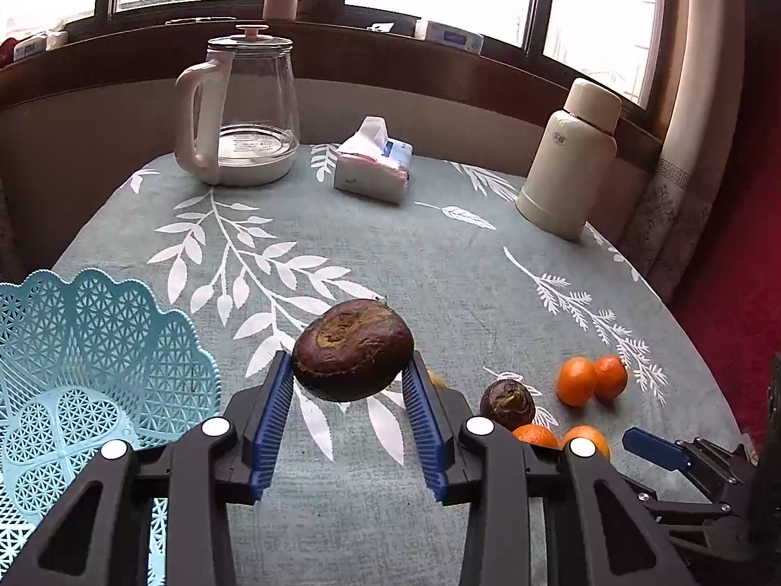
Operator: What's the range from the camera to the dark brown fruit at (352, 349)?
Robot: 4.1 inches
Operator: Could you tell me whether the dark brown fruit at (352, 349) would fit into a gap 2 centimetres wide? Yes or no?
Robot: no
